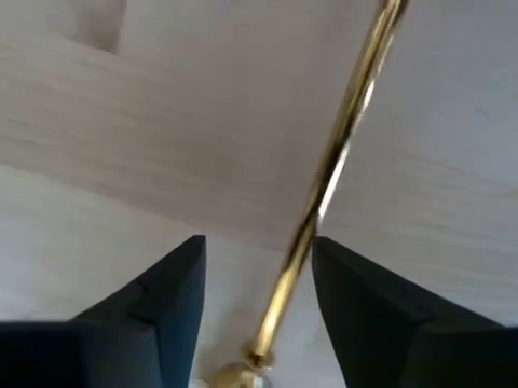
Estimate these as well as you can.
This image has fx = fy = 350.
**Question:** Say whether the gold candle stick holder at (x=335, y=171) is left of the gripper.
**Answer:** No

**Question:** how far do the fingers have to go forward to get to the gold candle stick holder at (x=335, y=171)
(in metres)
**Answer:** That'd be 0.012 m.

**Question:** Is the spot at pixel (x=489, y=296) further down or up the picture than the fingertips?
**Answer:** In the picture, the spot at pixel (x=489, y=296) appears further down.

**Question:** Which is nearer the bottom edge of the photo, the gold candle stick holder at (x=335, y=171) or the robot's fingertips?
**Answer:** The robot's fingertips are nearer the bottom of the photo than the gold candle stick holder at (x=335, y=171).

